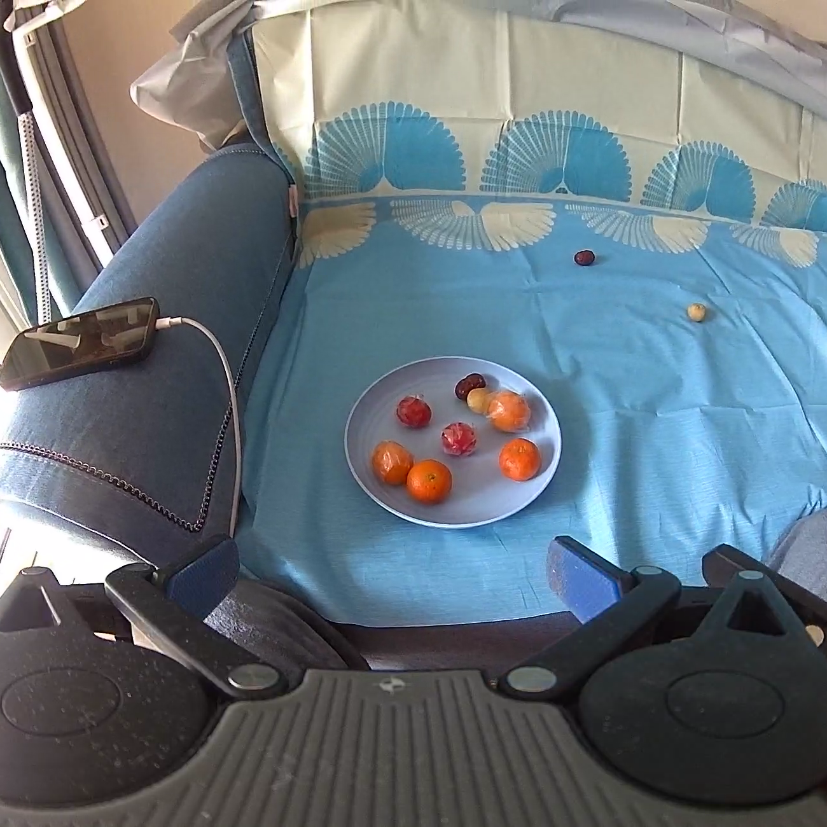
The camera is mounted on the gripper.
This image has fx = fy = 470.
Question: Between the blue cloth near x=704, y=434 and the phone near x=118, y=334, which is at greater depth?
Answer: In this photo, of the blue cloth near x=704, y=434 and the phone near x=118, y=334, the more distant one is the blue cloth.

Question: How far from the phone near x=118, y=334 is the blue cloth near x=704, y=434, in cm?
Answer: A straight line from the blue cloth near x=704, y=434 to the phone near x=118, y=334 would be 56.3 centimeters long.

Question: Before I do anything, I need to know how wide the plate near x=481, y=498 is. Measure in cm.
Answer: Measured across, the plate near x=481, y=498 comes to 19.8 centimeters.

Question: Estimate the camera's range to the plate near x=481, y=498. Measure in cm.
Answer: From where the picture was taken, the plate near x=481, y=498 is about 40.2 centimeters away.

